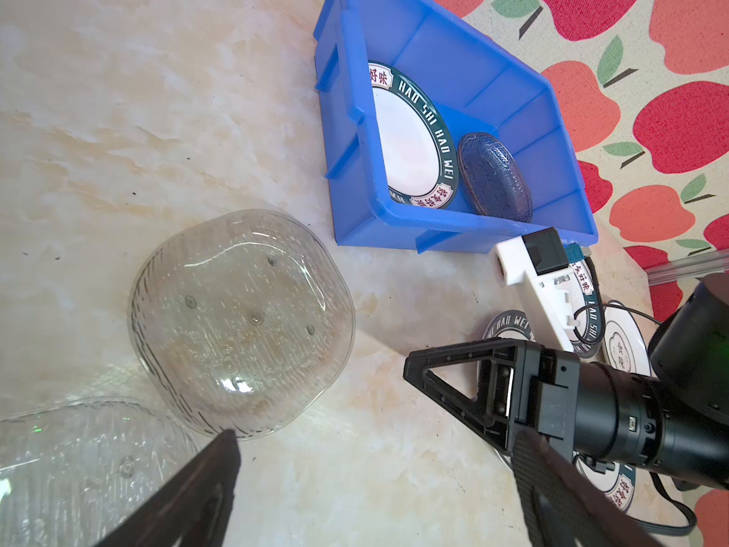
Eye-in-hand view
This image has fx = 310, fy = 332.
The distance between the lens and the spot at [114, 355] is 0.196 m.
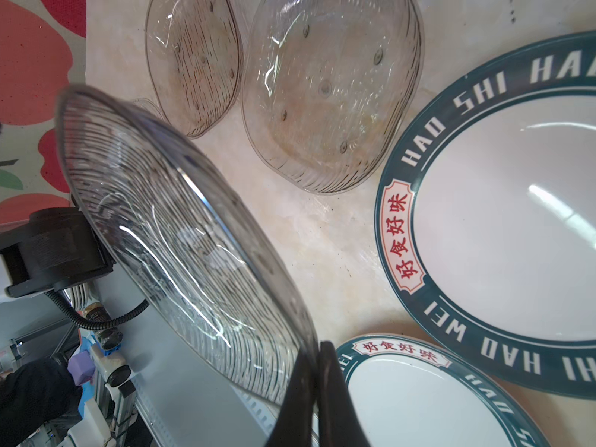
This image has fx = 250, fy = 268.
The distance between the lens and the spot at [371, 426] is 0.251 m.
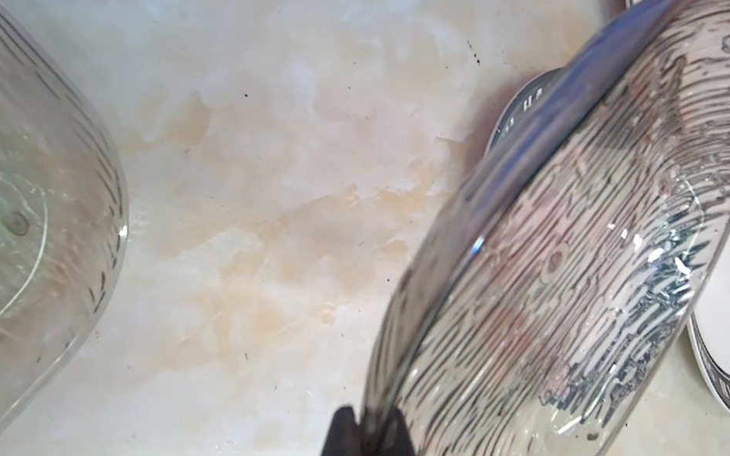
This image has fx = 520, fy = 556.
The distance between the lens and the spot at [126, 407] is 0.200 m.
